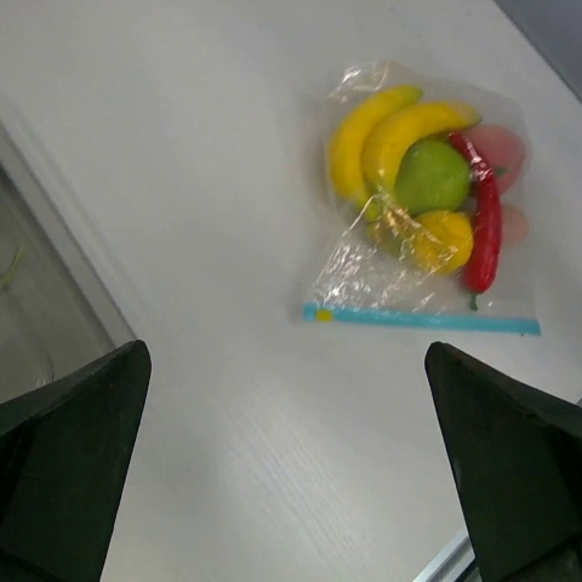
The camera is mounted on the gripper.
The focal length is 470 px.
How far would my fingertips travel in a straight line to get to the yellow fruit at (415,121)? In millimetres, please.
=> 369 millimetres
How far must the arm move sideways so the gripper is aligned with the light green fruit at (434,175)? In millimetres, please.
=> right by 130 millimetres
How far must you still advance to be level with the light green fruit at (434,175)? In millimetres, please.
=> 297 millimetres
